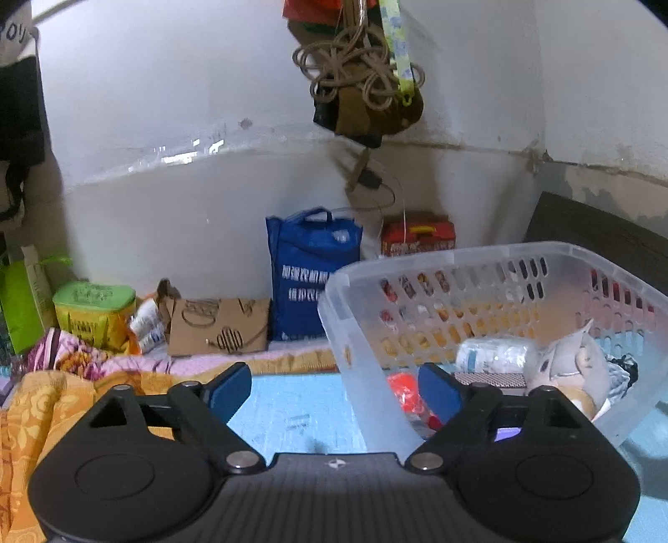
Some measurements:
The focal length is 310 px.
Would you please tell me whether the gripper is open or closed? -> The gripper is open.
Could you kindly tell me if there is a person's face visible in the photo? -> No, there is no person's face visible in the photo.
Report the point-to-point distance between the point at <580, 367> and the spot at <130, 148>. I need it in mm. -> 969 millimeters
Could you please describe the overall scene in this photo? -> The photo shows a cluttered indoor corner with worn white walls and patterned fabrics laid out below them. Various bags, containers and boxes are lined up along the wall, and a translucent plastic basket holding assorted items sits on the right. A black gripper with blue pads reaches in from the bottom, and a coiled cord hangs with other items above.
Tell me how far into the scene the point at <497, 355> sits, measured from the camera. I need it in mm. -> 211 millimeters
